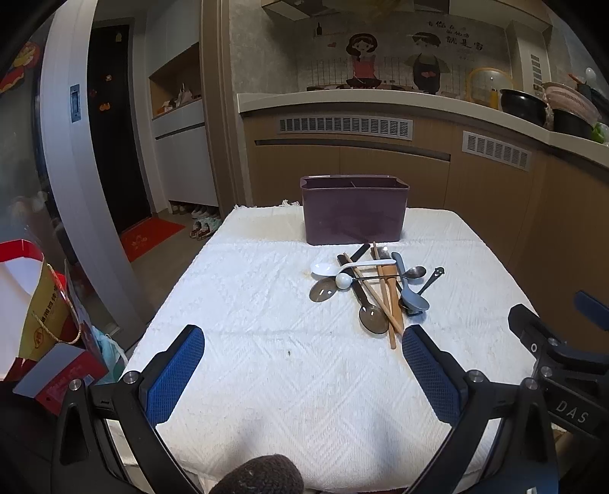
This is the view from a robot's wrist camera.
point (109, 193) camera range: 61.6 in
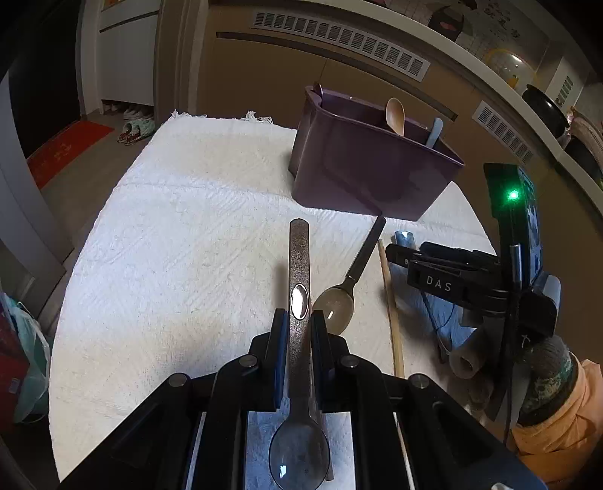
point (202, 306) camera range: 6.2 in
